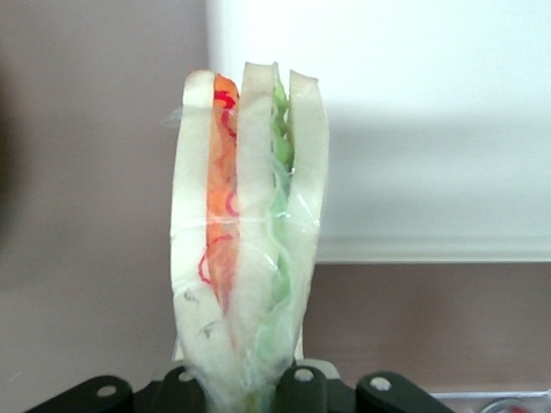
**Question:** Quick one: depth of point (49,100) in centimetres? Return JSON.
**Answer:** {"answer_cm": 33.8}

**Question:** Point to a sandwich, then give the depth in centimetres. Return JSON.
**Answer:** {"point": [245, 243], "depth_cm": 12.0}

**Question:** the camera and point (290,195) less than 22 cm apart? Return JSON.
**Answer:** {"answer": true}

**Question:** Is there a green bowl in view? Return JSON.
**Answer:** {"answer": false}

